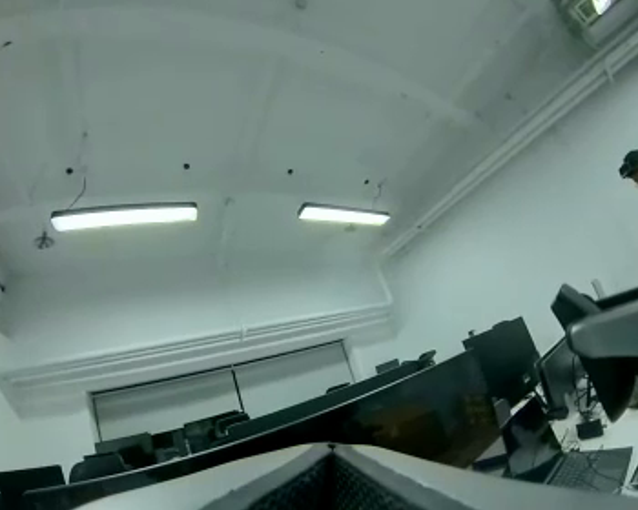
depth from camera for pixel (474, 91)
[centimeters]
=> ~275.4 centimeters
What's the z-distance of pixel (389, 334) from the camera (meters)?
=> ~4.782 meters
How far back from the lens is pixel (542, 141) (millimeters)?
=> ~2698 millimeters
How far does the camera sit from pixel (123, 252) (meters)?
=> ~3.084 meters
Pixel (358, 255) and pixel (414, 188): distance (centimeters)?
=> ~149.4 centimeters
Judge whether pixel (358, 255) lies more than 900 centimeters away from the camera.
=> no
